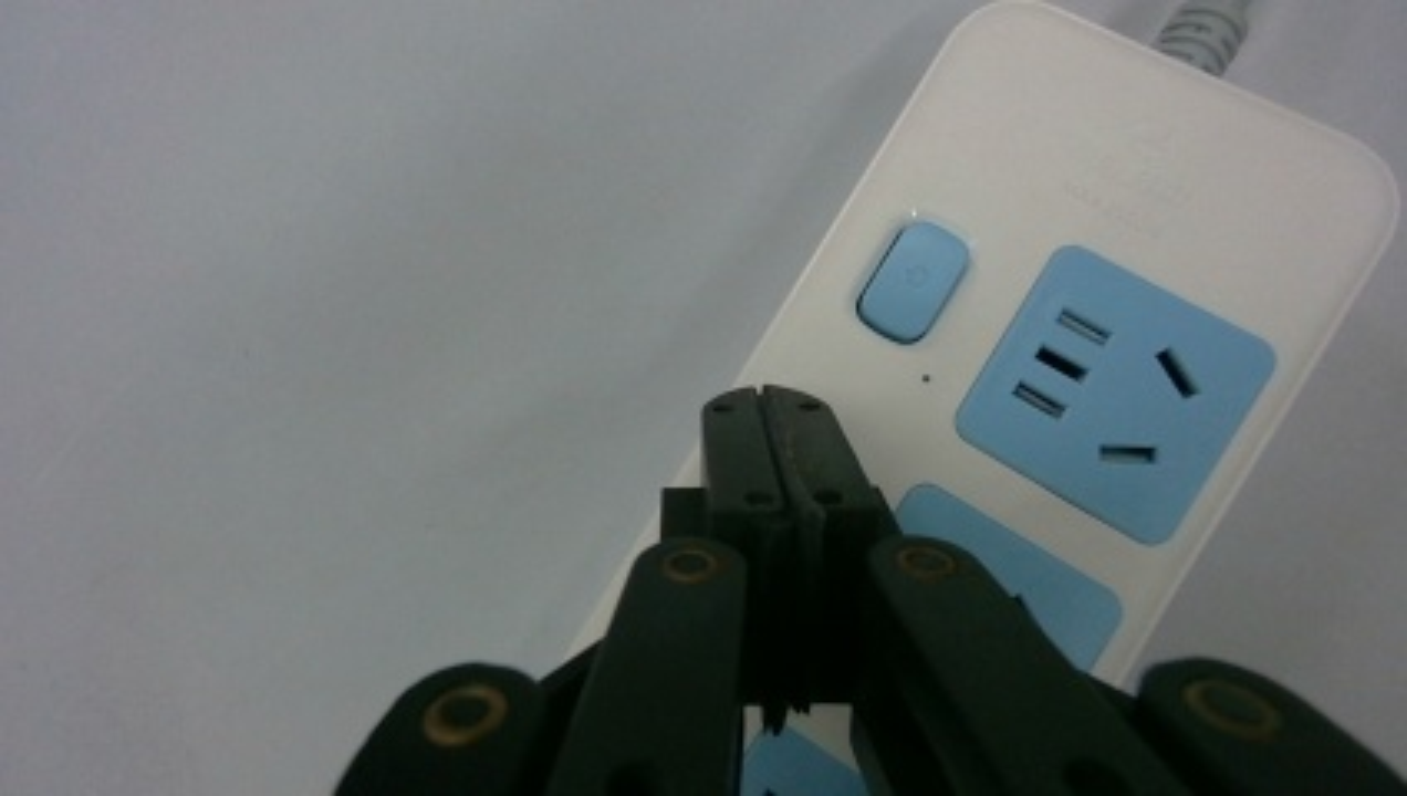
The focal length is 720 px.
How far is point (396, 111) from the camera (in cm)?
16.4
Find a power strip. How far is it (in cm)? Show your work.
Position in the image: (1106, 240)
Edge pixels: (857, 187), (1269, 434)
Size in pixels = √((1269 − 857)² + (434 − 187)²) = 480 px
Physical size ≈ 7.0 cm
Depth = focal length × physical size / size in pixels = 720 × 7.0 / 480 = 10.5 cm
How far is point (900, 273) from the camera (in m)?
0.111
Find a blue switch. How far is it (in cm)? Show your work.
Position in the image: (920, 270)
Edge pixels: (882, 332), (944, 230)
Size in pixels = √((944 − 882)² + (332 − 230)²) = 119 px
Physical size ≈ 1.8 cm
Depth = focal length × physical size / size in pixels = 720 × 1.8 / 119 = 10.9 cm
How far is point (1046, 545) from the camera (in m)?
0.106
